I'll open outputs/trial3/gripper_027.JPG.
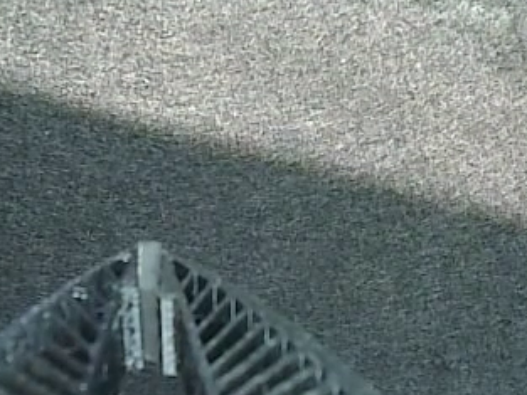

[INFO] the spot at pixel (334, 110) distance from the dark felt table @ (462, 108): 35 millimeters
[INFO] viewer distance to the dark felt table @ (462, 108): 215 millimeters
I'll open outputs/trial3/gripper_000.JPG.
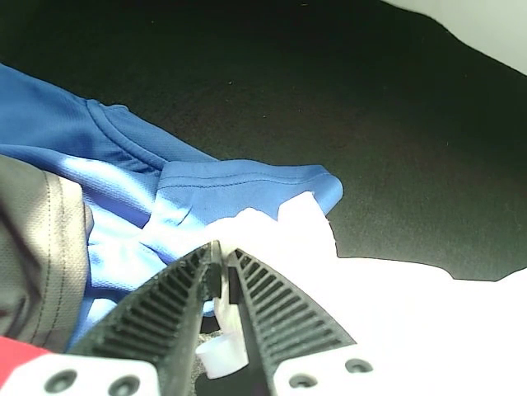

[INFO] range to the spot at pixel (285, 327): 90 millimeters
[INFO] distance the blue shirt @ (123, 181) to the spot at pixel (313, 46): 174 millimeters
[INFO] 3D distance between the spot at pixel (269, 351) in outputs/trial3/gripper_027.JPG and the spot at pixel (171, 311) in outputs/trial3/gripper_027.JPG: 22 millimeters
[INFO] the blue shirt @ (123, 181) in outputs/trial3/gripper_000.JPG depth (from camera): 210 millimeters
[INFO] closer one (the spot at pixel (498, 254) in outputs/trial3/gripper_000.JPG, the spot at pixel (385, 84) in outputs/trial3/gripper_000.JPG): the spot at pixel (498, 254) in outputs/trial3/gripper_000.JPG
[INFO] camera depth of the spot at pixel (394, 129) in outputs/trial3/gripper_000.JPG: 263 millimeters
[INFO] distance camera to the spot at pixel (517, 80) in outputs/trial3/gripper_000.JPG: 289 millimeters
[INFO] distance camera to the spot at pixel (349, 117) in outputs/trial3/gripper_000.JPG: 264 millimeters
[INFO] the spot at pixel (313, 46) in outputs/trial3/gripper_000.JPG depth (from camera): 285 millimeters
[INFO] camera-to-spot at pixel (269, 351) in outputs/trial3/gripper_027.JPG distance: 107 millimeters
